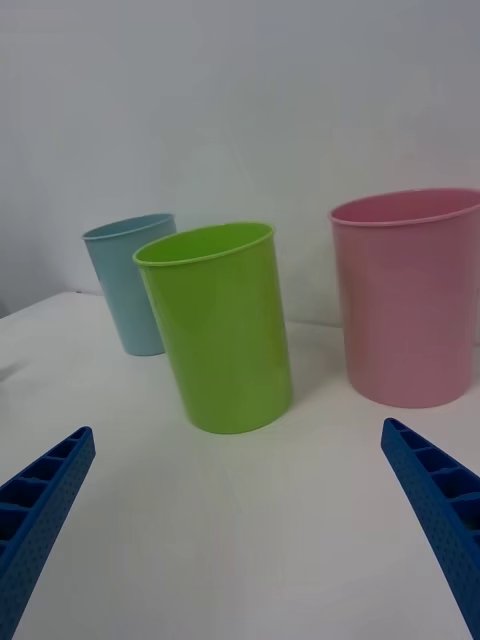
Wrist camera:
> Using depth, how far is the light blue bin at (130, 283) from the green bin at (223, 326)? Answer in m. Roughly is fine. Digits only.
0.28
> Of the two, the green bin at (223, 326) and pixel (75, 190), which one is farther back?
pixel (75, 190)
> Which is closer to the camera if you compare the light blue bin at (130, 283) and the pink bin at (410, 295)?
pink bin
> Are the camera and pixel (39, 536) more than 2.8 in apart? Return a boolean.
True
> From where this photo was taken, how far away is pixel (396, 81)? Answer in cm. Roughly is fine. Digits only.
42
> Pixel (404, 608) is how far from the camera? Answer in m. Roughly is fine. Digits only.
0.28
